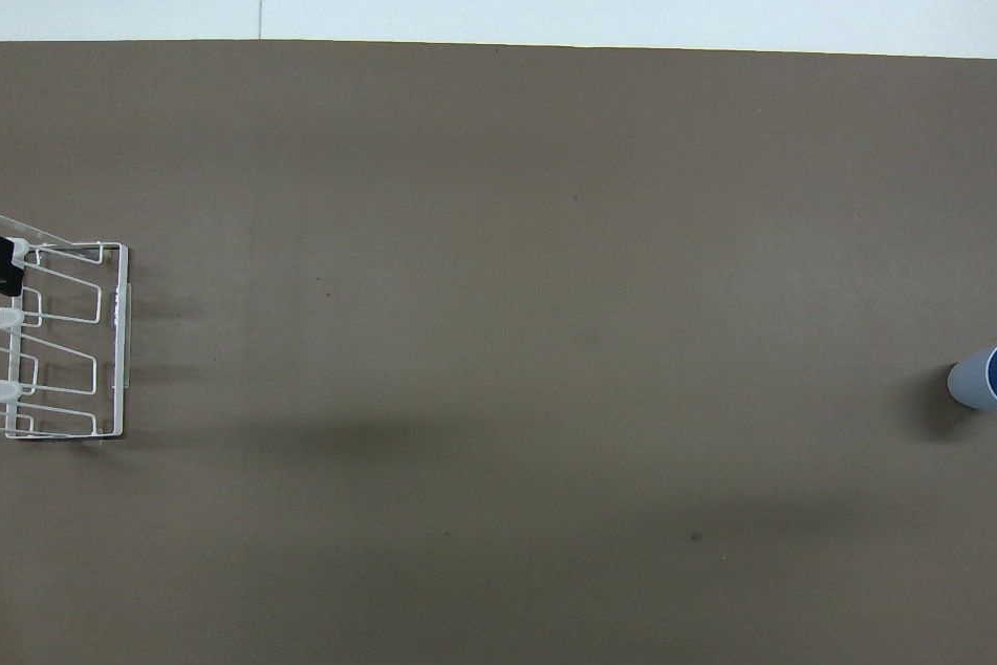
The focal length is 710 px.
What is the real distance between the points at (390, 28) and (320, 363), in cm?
42.4
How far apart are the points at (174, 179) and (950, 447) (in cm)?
99.1
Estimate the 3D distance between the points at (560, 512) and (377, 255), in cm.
38.1
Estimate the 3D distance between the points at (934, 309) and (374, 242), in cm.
68.2
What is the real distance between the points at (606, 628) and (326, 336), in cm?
47.6
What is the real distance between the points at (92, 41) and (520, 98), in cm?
53.5
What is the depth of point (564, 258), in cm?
86.9
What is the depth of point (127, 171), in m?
0.876
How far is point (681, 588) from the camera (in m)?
0.836
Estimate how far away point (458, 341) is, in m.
0.854
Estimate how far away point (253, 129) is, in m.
0.877
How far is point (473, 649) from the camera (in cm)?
82.1
